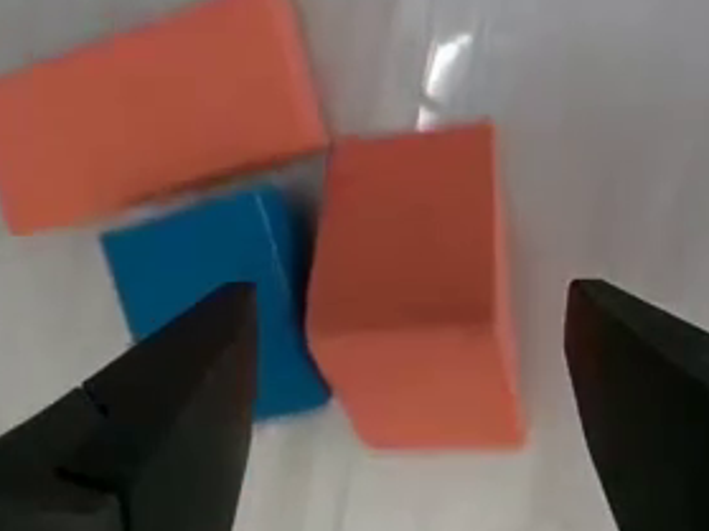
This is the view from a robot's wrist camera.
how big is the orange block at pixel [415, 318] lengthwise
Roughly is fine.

around 52 mm

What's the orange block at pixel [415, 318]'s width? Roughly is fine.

around 29 mm

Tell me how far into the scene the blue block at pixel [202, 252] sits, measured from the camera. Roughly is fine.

around 130 mm

